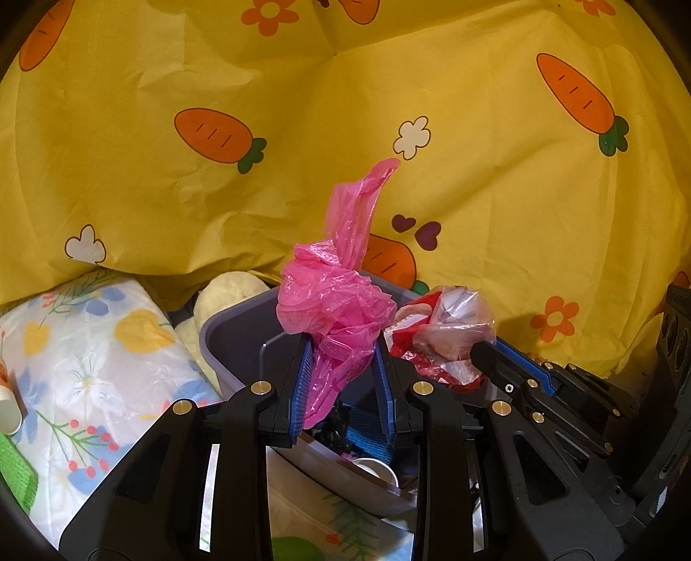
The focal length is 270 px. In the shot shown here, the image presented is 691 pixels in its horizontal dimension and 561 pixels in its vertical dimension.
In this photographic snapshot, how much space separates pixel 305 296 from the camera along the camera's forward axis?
0.331 feet

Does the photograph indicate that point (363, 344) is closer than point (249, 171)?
Yes

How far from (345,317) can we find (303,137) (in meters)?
0.411

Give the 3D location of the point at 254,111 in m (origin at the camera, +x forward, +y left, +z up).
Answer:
(0.340, 0.139, 0.259)

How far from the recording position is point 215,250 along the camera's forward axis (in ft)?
1.368

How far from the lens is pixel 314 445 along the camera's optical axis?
0.125 meters

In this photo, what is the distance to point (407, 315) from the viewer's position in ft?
0.564

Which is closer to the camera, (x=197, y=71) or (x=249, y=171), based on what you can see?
(x=197, y=71)

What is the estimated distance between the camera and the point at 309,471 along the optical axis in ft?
0.523

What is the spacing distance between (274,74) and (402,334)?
16.26 inches

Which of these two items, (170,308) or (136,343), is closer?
(136,343)

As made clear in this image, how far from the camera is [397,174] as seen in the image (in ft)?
1.170

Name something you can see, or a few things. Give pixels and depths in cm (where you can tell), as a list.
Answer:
- crumpled pink plastic bag [341,302]: 9.8 cm
- grey bin [225,337]: 21.3 cm
- yellow carrot-print cloth [302,130]: 40.5 cm
- paper cup [9,410]
- floral plastic-wrapped pack [87,358]

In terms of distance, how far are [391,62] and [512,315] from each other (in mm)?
441

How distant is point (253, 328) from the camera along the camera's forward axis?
0.246 m

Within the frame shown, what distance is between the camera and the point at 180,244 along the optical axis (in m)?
0.366

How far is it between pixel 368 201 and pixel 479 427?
0.315 feet

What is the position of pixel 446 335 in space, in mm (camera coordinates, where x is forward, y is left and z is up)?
(151, -65, -37)
